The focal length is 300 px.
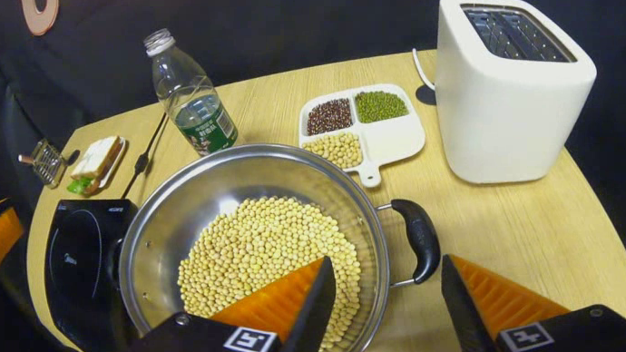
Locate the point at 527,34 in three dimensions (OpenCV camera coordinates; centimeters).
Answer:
(20.9, -15.8, 19.7)

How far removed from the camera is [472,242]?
0.817ft

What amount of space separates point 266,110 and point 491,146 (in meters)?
0.359

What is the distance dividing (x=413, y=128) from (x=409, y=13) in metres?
0.353

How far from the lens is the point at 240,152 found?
1.011 ft

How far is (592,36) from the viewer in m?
0.355

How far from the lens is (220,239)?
32.3 centimetres

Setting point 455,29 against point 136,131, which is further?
point 136,131

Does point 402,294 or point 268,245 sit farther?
point 268,245

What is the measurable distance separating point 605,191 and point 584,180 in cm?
50.9

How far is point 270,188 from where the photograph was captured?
33.2cm

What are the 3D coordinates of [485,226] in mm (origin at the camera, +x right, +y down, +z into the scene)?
(171, 65, 254)

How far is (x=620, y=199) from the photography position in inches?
16.73

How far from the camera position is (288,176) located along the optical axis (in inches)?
12.16

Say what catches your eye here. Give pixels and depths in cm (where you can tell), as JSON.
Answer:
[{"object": "water bottle", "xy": [191, 98]}, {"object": "steel pot", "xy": [200, 193], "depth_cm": 32.8}, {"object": "white toaster", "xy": [509, 93], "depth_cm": 17.6}, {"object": "black induction cooktop", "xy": [73, 257]}]

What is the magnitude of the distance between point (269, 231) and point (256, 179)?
68mm

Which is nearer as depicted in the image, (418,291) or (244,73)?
(418,291)

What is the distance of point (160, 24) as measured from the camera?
509 millimetres
